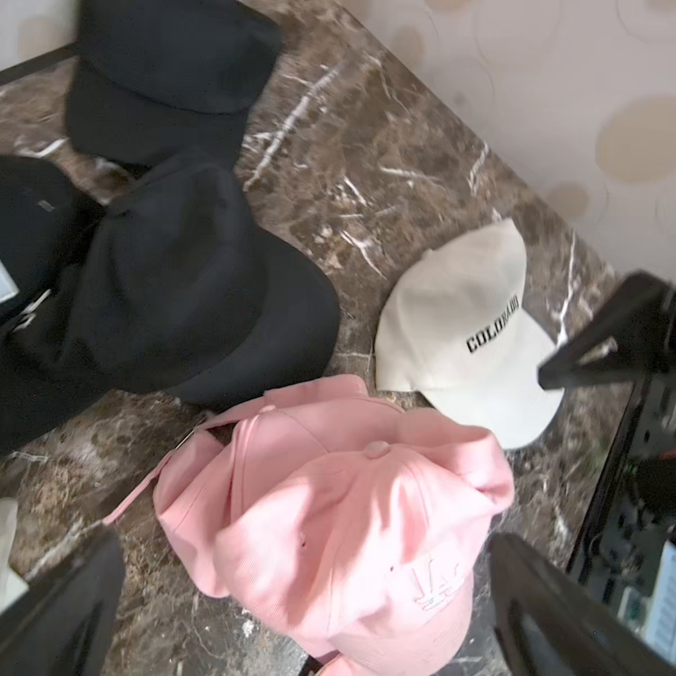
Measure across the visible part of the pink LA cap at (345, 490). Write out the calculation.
Real size: about 15.9 cm
Edge pixels: (258, 618), (401, 409)
Size in the image = sqrt((401 - 258)^2 + (618 - 409)^2) = 253 px
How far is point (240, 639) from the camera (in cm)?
27.7
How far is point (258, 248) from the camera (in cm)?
31.5
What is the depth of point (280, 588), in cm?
18.8
